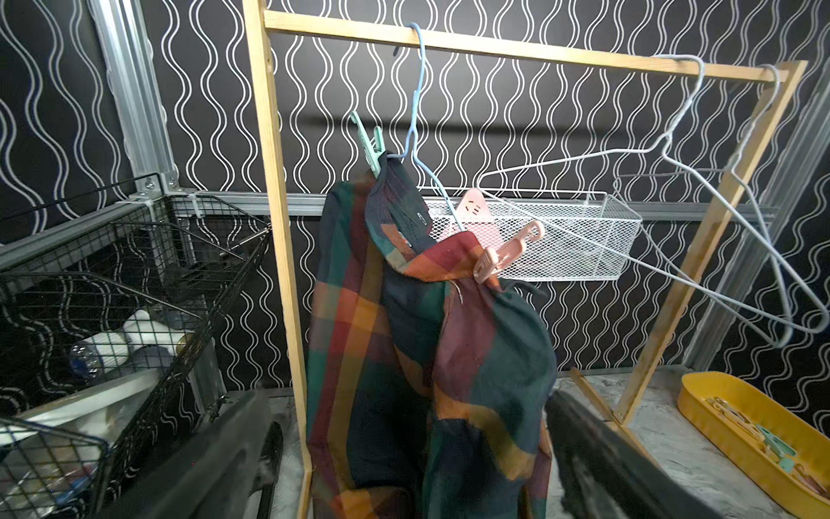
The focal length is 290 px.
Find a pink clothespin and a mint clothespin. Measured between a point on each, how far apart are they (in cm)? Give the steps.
Pink clothespin: at (494, 260), depth ≈ 21.8 cm
Mint clothespin: at (373, 152), depth ≈ 33.7 cm
Offset across the image ≈ 15.4 cm
Depth offset = 33.7 - 21.8 = 11.9 cm
Distance = √(offset across the image² + depth offset²) = √(15.4² + 11.9²) = 19.5 cm
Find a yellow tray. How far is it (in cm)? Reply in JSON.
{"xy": [710, 384], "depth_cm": 65.3}
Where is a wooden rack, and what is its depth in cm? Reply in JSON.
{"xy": [263, 20], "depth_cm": 23.8}
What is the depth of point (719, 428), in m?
0.56
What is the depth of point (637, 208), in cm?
58.1
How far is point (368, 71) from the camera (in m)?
0.46
